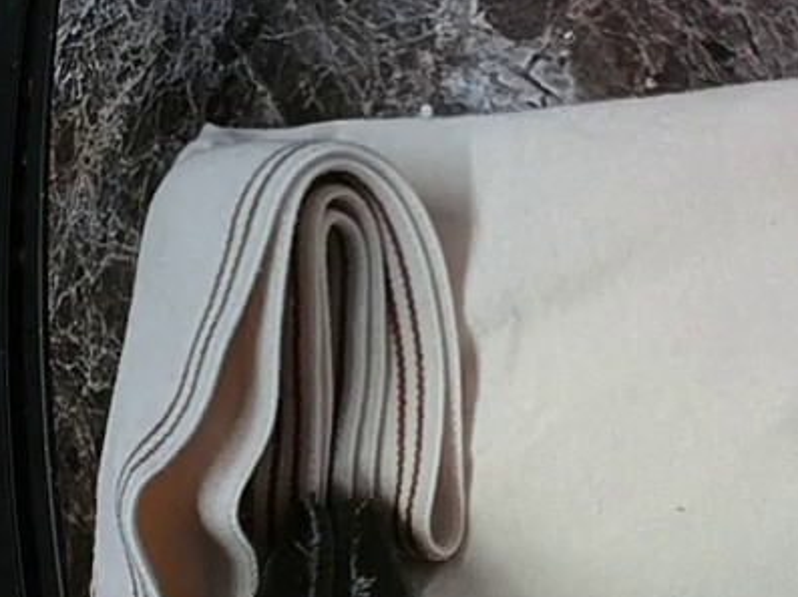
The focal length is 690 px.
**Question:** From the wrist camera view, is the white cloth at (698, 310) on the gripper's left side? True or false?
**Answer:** False.

